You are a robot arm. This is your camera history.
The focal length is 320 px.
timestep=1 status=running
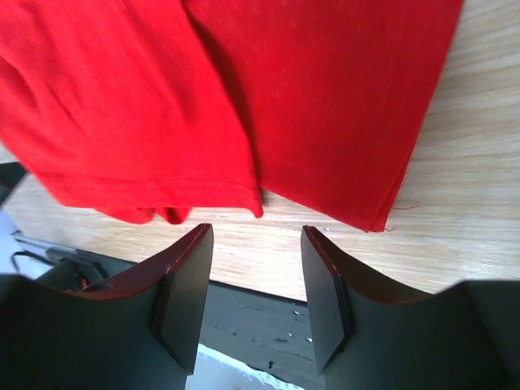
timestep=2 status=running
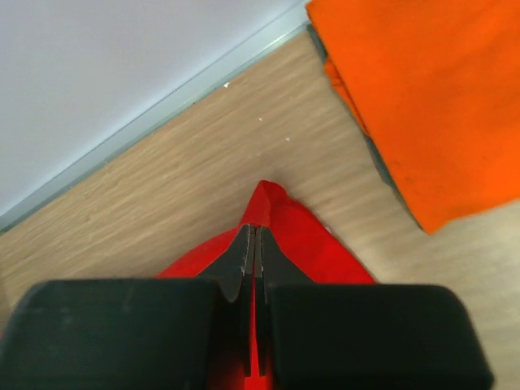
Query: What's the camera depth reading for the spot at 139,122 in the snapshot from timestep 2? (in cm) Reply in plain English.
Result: The camera sees the spot at 139,122 in the snapshot from timestep 2 at a depth of 39.0 centimetres.
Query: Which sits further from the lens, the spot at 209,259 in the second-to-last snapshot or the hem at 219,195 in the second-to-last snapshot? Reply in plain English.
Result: Of the hem at 219,195 in the second-to-last snapshot and the spot at 209,259 in the second-to-last snapshot, the more distant from the viewpoint is the hem at 219,195 in the second-to-last snapshot.
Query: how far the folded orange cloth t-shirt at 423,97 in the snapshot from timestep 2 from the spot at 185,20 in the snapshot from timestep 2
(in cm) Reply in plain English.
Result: The straight-line distance between the folded orange cloth t-shirt at 423,97 in the snapshot from timestep 2 and the spot at 185,20 in the snapshot from timestep 2 is 20.7 centimetres.
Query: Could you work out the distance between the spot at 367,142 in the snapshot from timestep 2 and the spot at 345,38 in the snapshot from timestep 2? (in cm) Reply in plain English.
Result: From the spot at 367,142 in the snapshot from timestep 2 to the spot at 345,38 in the snapshot from timestep 2 it is 8.7 centimetres.
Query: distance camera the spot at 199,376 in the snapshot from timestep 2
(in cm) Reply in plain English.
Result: Looking through the camera, the spot at 199,376 in the snapshot from timestep 2 is about 3.6 centimetres away.
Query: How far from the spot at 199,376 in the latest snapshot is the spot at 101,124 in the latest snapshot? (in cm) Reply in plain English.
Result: The Euclidean distance from the spot at 101,124 in the latest snapshot to the spot at 199,376 in the latest snapshot measures 40.7 centimetres.
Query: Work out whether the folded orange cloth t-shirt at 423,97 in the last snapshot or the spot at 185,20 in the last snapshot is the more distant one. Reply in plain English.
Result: Of the folded orange cloth t-shirt at 423,97 in the last snapshot and the spot at 185,20 in the last snapshot, the one sitting further away is the spot at 185,20 in the last snapshot.
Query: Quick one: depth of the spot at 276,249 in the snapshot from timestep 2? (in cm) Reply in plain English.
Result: In camera coordinates, the spot at 276,249 in the snapshot from timestep 2 has a depth of 11.1 centimetres.
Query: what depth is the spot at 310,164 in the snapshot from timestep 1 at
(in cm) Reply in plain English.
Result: From the lens, the spot at 310,164 in the snapshot from timestep 1 is about 14.8 centimetres away.
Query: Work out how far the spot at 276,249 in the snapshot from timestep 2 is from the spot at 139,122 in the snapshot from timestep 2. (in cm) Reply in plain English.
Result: Going straight from the spot at 276,249 in the snapshot from timestep 2 to the spot at 139,122 in the snapshot from timestep 2 covers 33.7 centimetres.
